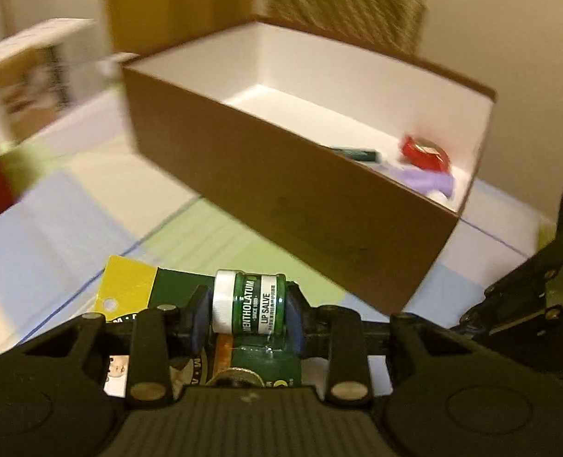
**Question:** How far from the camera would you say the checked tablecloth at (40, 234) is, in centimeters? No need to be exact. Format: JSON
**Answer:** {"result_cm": 29}

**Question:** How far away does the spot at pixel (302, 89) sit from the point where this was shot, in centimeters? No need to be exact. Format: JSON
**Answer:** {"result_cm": 48}

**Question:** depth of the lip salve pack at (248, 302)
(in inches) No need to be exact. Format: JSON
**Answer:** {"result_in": 6}

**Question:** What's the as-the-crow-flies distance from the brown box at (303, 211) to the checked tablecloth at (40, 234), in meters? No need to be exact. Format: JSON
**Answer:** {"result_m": 0.26}

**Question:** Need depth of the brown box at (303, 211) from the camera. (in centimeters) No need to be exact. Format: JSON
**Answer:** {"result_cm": 25}

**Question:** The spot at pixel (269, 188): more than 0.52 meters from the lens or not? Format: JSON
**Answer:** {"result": false}

